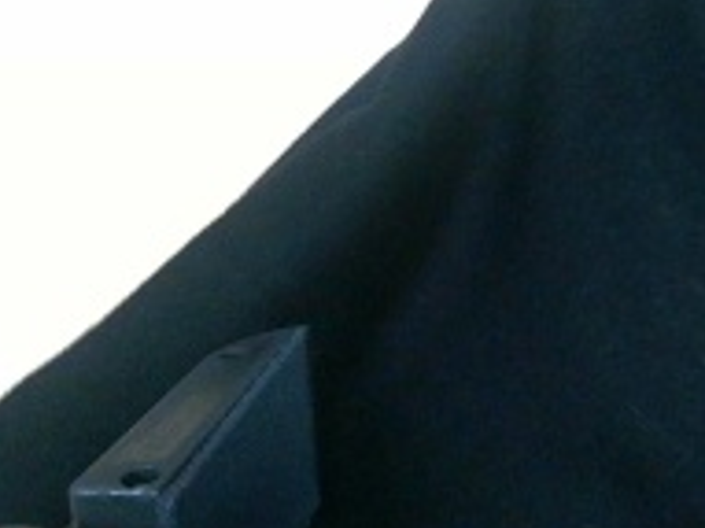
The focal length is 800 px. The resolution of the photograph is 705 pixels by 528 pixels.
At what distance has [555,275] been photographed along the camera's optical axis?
101 mm

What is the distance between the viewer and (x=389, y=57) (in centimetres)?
12.0

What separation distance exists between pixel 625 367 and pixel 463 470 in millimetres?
24

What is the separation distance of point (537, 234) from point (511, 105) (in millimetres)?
20

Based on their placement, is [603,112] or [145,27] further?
[145,27]

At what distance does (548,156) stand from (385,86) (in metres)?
0.024

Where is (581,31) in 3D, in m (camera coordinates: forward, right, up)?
(0.113, 0.033, 0.034)

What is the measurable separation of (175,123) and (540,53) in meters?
0.059

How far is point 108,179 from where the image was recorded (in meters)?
0.134

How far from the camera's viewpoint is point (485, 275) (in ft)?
0.340

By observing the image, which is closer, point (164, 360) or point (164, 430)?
point (164, 430)

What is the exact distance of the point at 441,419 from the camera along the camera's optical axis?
0.099 metres

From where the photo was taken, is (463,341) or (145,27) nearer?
(463,341)

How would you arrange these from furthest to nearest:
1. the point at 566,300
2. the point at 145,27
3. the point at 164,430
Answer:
the point at 145,27 > the point at 566,300 > the point at 164,430

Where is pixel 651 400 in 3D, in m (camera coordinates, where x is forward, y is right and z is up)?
(0.092, 0.037, -0.017)

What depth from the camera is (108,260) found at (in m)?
0.127

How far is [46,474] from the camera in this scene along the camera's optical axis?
10.0 centimetres

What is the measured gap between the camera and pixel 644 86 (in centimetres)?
10.8

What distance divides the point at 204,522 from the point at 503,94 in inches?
2.76

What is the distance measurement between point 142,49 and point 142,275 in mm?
46

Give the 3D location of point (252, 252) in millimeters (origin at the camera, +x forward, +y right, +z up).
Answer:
(104, -12, 1)

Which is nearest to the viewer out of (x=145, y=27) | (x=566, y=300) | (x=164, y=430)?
(x=164, y=430)

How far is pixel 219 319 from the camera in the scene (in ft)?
0.338
